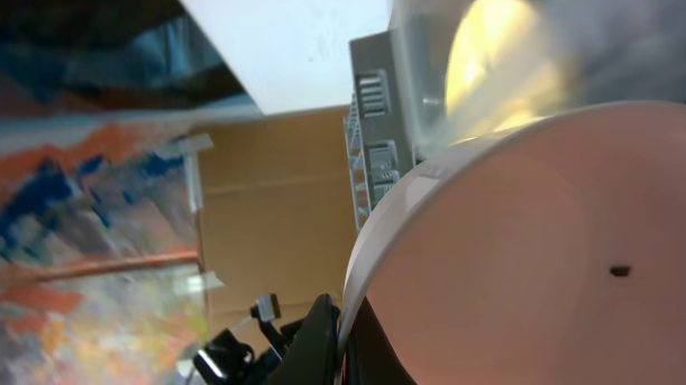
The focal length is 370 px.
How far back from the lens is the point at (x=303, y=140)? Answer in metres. 1.17 m.
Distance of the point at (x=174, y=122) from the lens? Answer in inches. 46 in.
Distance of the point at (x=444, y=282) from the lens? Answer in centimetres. 14 cm.
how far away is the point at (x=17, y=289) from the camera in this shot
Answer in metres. 1.17 m.
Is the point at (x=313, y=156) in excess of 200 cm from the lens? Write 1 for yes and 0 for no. 0
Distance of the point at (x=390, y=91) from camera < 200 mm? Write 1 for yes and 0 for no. 0
